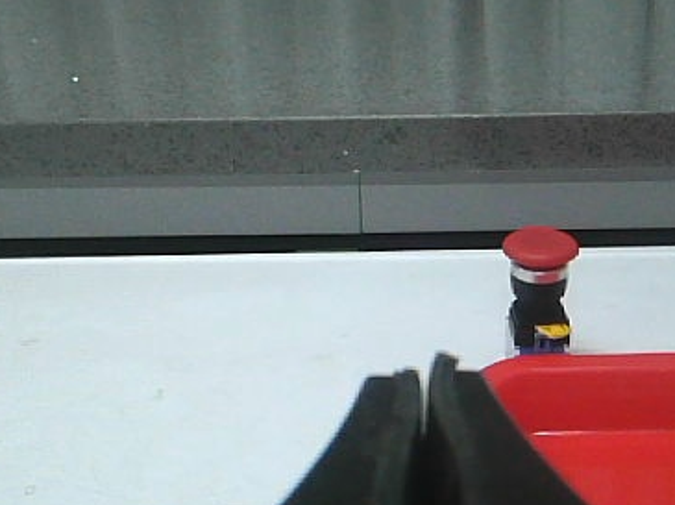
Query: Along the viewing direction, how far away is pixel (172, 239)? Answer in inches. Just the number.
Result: 24.7
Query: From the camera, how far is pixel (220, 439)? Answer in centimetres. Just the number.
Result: 44.6
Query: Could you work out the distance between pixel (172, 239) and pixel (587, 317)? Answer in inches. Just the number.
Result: 11.0
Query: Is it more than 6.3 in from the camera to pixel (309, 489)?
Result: No.
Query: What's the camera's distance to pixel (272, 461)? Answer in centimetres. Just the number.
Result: 42.8
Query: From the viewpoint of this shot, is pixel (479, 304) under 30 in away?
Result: Yes.
